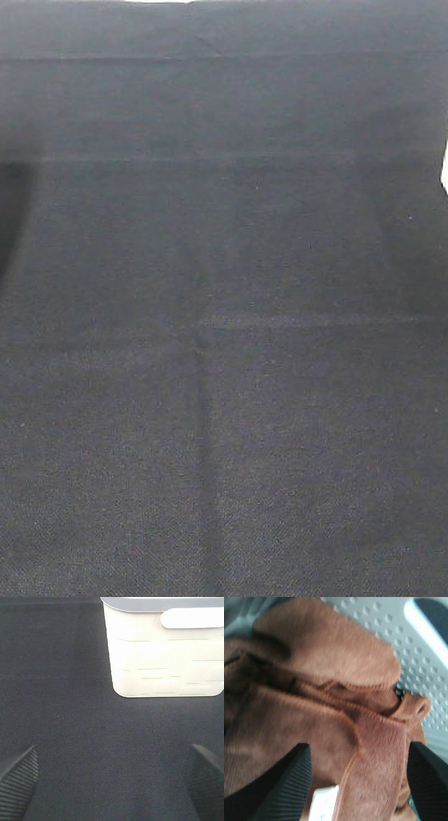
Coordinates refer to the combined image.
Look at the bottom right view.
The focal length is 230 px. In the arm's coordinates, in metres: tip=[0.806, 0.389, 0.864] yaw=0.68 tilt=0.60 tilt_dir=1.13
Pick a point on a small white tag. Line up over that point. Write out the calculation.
Small white tag: at (325, 805)
Spot straight below the gripper: (329, 742)
Gap right in the picture ≈ -0.008 m
Gap up in the picture ≈ -0.036 m
Picture right, in the arm's axes = (cos(yaw), sin(yaw)) = (cos(0.68), sin(0.68)) = (0.778, 0.629)
Picture up, in the arm's axes = (-sin(yaw), cos(yaw)) = (-0.629, 0.778)
Move = gap right × picture right + gap up × picture up = -0.008 × (0.778, 0.629) + (-0.036) × (-0.629, 0.778) = (0.016, -0.033) m
Target = tip + move = (0.806, 0.389) + (0.016, -0.033) = (0.822, 0.356) m
Distance to move = √(0.016² + (-0.033)²) = 0.037 m
Lined up before the move (within 0.02 m)? 0.037 ≥ 0.02, so no
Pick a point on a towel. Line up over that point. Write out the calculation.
Towel: at (327, 677)
Spot straight below the gripper: (329, 742)
Gap right in the picture ≈ -0.002 m
Gap up in the picture ≈ 0.042 m
Picture right, in the arm's axes = (cos(yaw), sin(yaw)) = (cos(0.68), sin(0.68)) = (0.778, 0.629)
Picture up, in the arm's axes = (-sin(yaw), cos(yaw)) = (-0.629, 0.778)
Move = gap right × picture right + gap up × picture up = -0.002 × (0.778, 0.629) + 0.042 × (-0.629, 0.778) = (-0.028, 0.031) m
Target = tip + move = (0.806, 0.389) + (-0.028, 0.031) = (0.778, 0.420) m
Distance to move = √((-0.028)² + 0.031²) = 0.042 m
Lined up before the move (within 0.02 m)? 0.042 ≥ 0.02, so no
